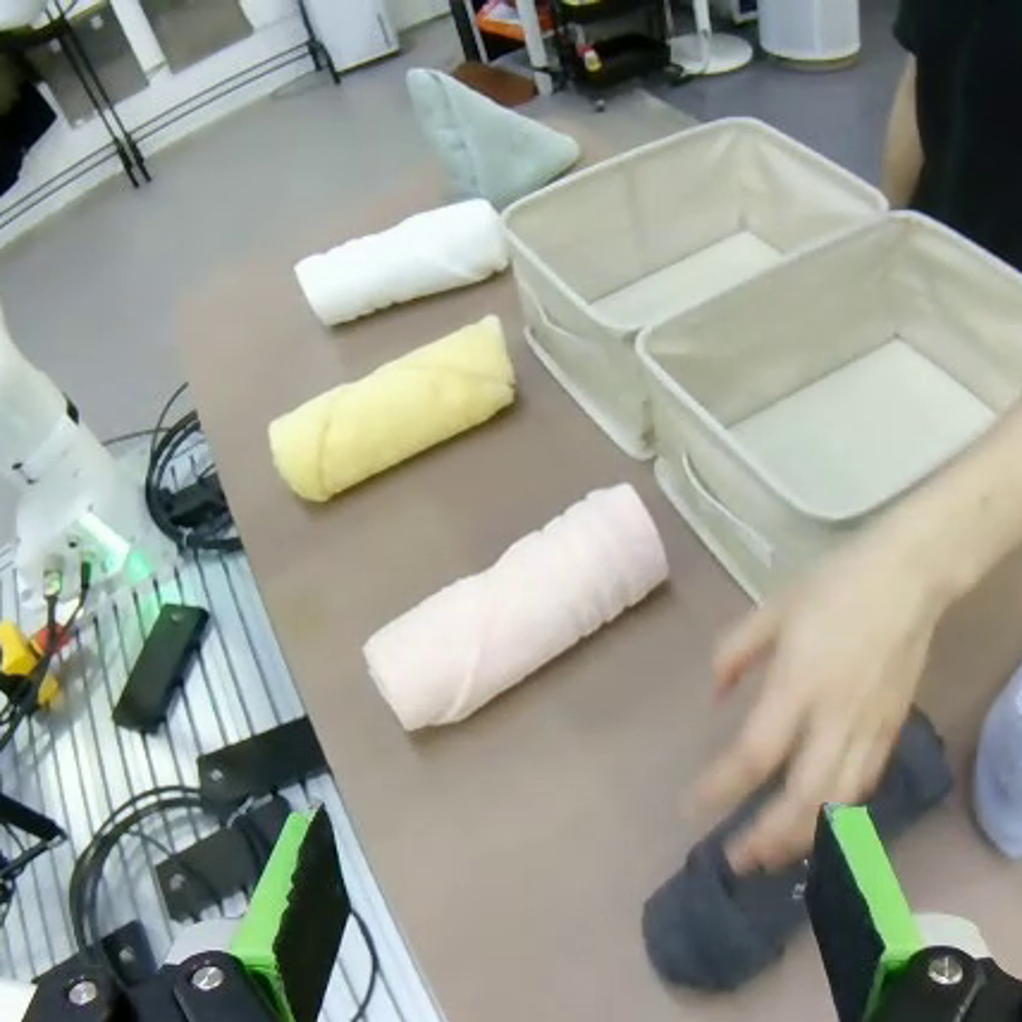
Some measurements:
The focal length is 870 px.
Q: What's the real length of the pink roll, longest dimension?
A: 8.4 in
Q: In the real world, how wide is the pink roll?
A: 2.9 in
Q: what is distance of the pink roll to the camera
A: 22.2 in
